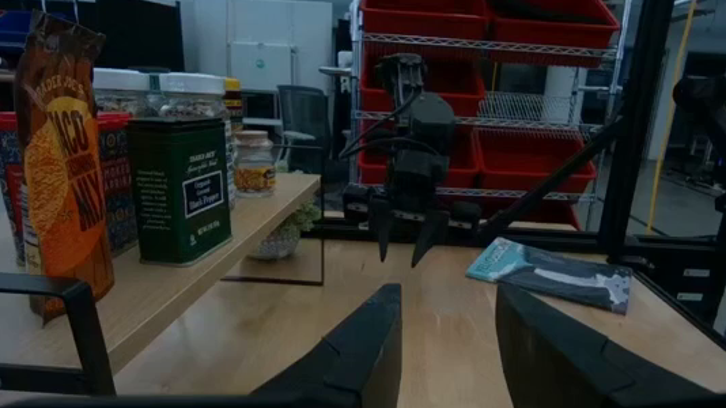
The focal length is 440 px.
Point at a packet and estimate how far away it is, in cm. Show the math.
Position in the image: (67, 252)
Edges: (24, 157), (99, 154)
Span in the image = √((99 − 24)² + (157 − 154)²) = 75 px
Physical span ≈ 3.0 cm
Depth = focal length × physical span ÷ span in the image = 440 × 3.0 ÷ 75 = 17.6 cm
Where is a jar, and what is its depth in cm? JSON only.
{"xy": [254, 166], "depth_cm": 40.4}
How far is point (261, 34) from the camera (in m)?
4.495
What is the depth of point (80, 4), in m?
3.946
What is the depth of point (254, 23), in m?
4.469
